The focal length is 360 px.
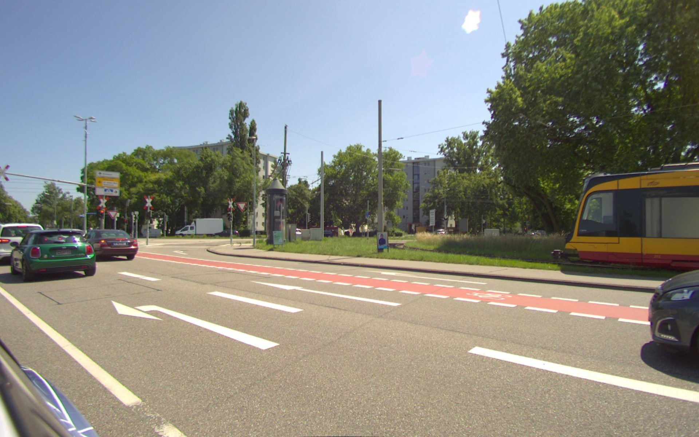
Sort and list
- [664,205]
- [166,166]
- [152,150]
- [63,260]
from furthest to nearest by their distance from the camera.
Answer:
1. [152,150]
2. [166,166]
3. [664,205]
4. [63,260]

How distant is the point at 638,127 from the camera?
21.5 metres

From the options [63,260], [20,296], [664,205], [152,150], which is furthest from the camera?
[152,150]

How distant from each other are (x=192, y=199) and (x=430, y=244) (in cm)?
5422

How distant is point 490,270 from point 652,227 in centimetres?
508

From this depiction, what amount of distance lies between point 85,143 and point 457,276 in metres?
47.4

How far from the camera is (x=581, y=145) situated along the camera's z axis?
974 inches

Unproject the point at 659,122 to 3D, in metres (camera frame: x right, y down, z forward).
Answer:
(17.71, -5.14, 20.36)

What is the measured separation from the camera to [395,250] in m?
21.2

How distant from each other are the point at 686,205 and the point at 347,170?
66.6m

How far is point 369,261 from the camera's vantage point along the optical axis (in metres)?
17.0

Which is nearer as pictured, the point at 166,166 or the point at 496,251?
the point at 496,251

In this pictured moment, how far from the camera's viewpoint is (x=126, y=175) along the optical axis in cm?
6870

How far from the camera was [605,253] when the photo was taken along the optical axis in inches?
493

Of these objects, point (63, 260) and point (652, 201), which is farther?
point (652, 201)

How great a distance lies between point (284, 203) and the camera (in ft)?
94.0

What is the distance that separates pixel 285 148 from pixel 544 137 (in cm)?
2141

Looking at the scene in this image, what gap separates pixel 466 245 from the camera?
2349cm

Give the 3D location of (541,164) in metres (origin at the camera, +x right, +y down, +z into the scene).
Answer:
(14.29, -3.69, 26.23)

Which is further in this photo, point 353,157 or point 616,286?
point 353,157

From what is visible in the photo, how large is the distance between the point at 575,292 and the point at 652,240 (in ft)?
17.7

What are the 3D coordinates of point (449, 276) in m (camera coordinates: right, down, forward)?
(3.57, 1.95, 12.30)

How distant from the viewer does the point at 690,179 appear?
37.0ft
